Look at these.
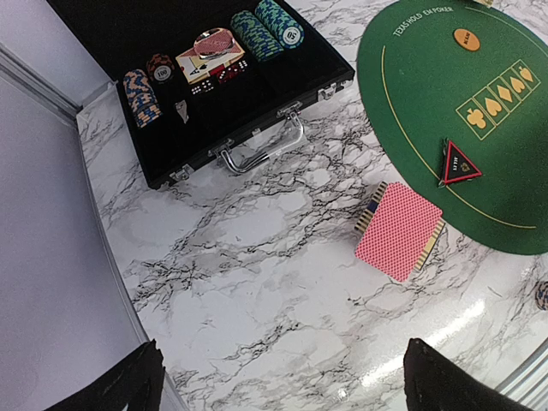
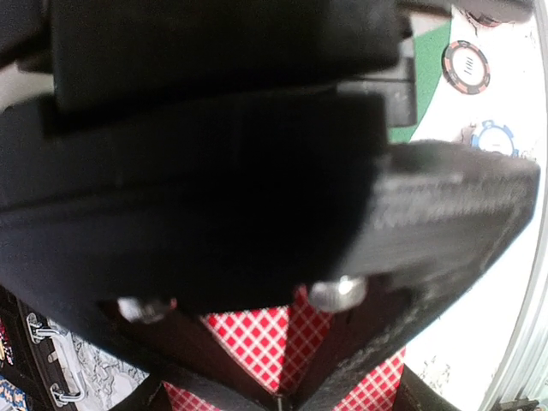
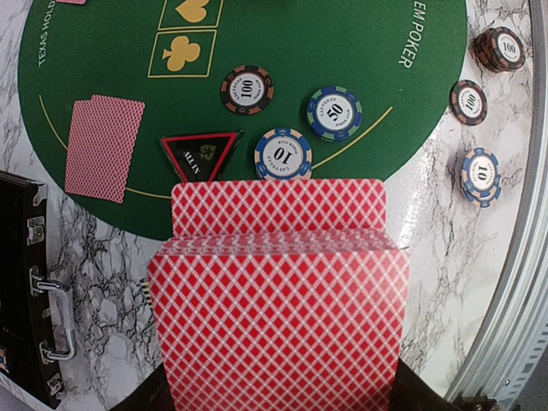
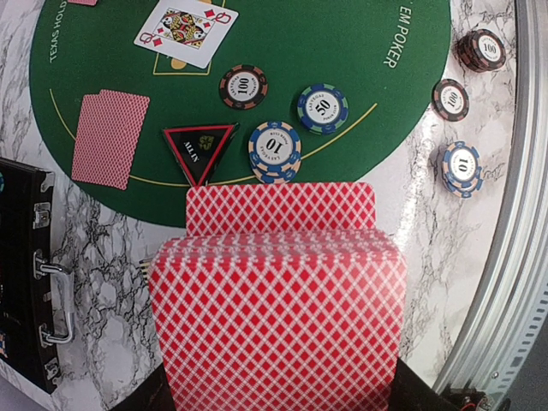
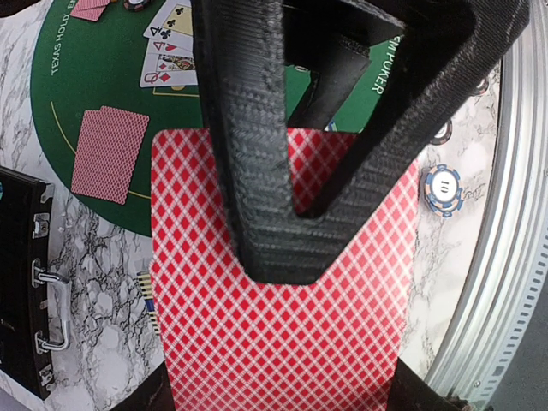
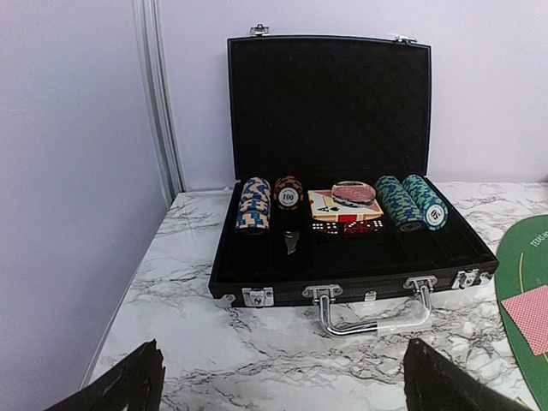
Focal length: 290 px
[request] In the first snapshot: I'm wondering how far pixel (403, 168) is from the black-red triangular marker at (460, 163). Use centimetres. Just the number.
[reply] 7.7
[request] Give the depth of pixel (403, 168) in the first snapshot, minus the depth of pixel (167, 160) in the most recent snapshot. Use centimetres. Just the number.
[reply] -13.6
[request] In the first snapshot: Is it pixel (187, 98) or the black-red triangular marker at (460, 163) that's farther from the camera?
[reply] pixel (187, 98)
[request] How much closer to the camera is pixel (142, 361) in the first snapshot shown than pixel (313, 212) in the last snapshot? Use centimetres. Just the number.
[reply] 27.3
